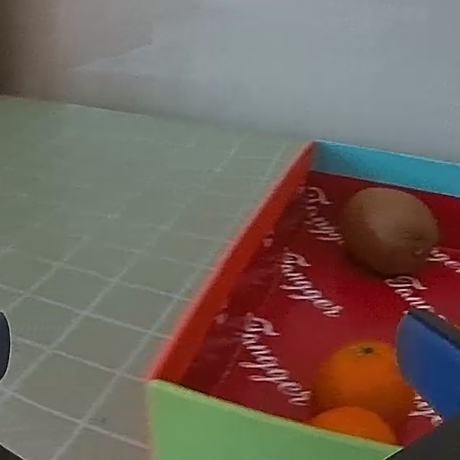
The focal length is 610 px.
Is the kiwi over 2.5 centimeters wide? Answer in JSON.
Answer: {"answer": true}
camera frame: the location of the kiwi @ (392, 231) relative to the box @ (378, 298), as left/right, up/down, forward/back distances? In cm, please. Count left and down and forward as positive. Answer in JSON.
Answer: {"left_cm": -0.8, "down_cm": -3.6, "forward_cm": 0.4}
